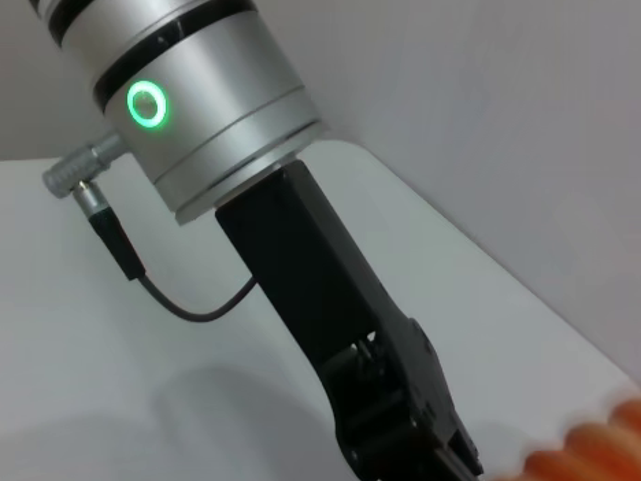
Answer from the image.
Along the viewing direction, how far away is the spot at pixel 549,358 (millimeters)? -> 537
How far does the spot at pixel 495,177 lie from the point of view of this shot (millimeters)? -> 614
Give me the range from the camera to the spot at pixel 517,17. Answer in millimeters. -> 575
